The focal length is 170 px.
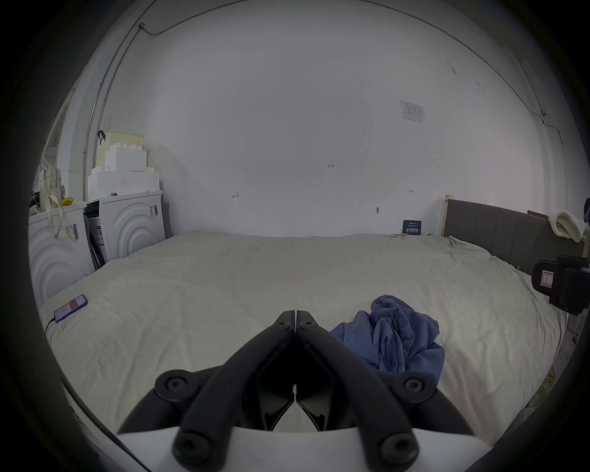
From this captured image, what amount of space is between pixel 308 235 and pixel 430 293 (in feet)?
2.770

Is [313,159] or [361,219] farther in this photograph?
[361,219]

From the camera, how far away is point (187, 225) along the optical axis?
3.963ft

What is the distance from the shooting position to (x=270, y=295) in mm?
461

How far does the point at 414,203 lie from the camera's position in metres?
1.080

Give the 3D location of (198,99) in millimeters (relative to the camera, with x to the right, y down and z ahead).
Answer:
(-763, -1082, 947)

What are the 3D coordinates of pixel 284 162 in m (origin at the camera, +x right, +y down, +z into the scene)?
(-0.072, -0.483, 1.068)

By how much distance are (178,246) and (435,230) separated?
179.6 cm

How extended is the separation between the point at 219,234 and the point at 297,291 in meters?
0.843

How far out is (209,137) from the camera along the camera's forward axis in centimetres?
103.5

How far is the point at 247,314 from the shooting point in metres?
0.377

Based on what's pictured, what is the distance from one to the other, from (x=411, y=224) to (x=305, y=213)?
0.805 m

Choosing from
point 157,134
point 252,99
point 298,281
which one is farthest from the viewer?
point 157,134

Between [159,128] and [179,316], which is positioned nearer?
[179,316]

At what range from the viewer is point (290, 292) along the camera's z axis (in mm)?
479

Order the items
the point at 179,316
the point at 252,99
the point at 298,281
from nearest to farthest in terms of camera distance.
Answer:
1. the point at 179,316
2. the point at 298,281
3. the point at 252,99

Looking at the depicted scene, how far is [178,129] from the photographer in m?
1.017

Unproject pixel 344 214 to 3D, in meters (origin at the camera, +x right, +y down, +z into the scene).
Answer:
(0.326, -0.149, 1.131)

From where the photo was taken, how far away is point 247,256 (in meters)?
0.743

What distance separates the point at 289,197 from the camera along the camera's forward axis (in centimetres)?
112.2

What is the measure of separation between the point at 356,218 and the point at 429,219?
629 millimetres

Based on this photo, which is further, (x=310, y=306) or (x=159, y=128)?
(x=159, y=128)

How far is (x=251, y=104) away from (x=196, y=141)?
1.607ft
